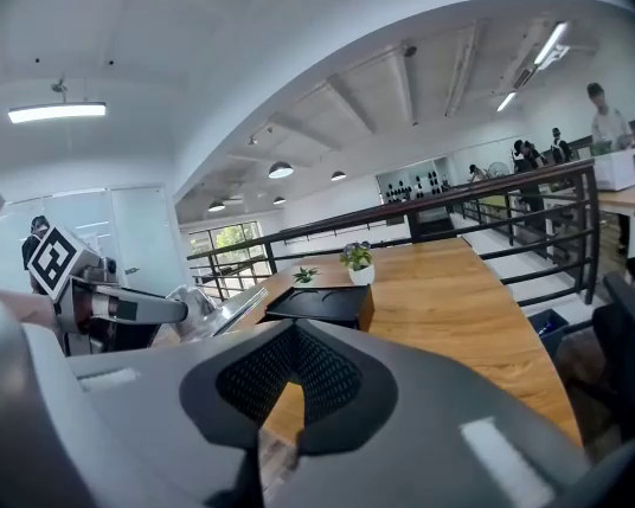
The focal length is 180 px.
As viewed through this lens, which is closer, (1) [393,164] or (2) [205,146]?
(2) [205,146]

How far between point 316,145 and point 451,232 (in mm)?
4953

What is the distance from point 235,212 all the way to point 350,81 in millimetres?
5349

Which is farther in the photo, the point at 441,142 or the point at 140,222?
the point at 441,142

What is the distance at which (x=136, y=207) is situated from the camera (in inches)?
82.52

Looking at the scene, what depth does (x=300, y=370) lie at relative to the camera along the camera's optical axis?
0.326 ft

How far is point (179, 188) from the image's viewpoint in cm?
244.9

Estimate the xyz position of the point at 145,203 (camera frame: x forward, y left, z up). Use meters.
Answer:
(2.210, 2.968, 0.810)

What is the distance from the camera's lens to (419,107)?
3482 mm

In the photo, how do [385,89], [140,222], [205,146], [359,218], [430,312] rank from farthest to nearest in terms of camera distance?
[385,89] → [140,222] → [205,146] → [359,218] → [430,312]

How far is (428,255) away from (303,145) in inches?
195.24

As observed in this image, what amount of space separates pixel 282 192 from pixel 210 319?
6.724 m

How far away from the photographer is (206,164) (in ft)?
6.477

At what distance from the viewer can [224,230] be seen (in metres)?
5.865

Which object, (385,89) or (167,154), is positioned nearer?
(167,154)

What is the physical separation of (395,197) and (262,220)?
16.515ft

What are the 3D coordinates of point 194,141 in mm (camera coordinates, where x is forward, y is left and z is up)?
(1945, 1775, 1615)

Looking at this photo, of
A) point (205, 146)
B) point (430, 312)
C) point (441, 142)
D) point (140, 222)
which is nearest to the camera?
point (430, 312)

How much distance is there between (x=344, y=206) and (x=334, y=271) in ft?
18.722

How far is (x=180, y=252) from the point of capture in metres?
2.799

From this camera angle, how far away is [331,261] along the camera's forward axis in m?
1.042

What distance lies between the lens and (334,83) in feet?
8.633

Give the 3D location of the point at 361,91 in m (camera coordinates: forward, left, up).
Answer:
(2.998, -1.072, 3.525)
